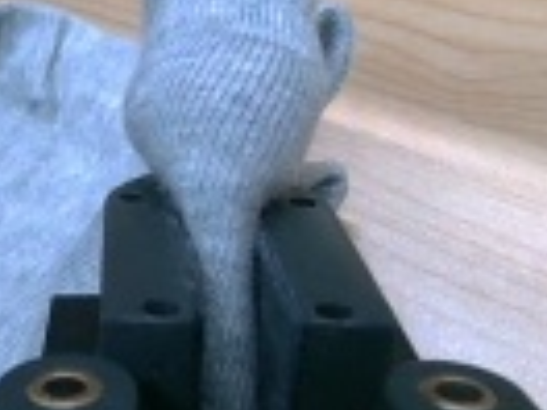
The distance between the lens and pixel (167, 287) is 80 millimetres.
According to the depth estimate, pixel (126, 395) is 66 millimetres from the camera.
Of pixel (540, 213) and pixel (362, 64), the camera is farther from pixel (362, 64).
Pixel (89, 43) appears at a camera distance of 189 millimetres.
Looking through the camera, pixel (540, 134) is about 174 millimetres away.
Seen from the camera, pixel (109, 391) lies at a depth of 67 millimetres.
